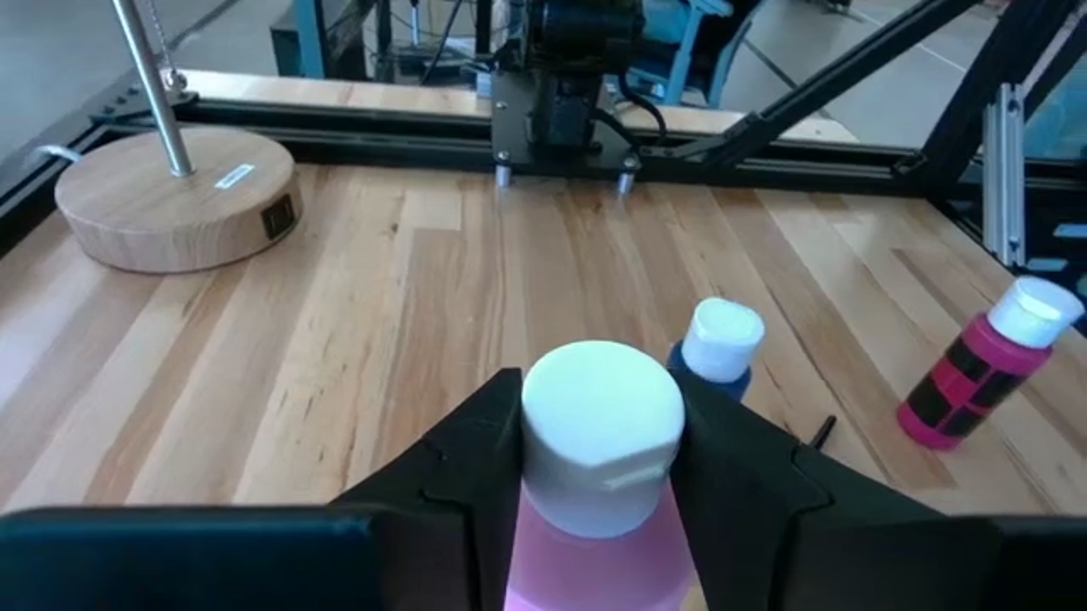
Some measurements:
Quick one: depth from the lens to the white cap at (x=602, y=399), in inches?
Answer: Its depth is about 3.6 inches.
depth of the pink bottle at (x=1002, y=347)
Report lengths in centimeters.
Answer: Approximately 25.4 centimeters.
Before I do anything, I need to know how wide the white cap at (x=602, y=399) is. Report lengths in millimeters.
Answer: I'd put it at 24 millimeters.
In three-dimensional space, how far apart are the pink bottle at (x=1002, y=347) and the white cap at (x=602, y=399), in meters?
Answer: About 0.261 meters, straight-line.
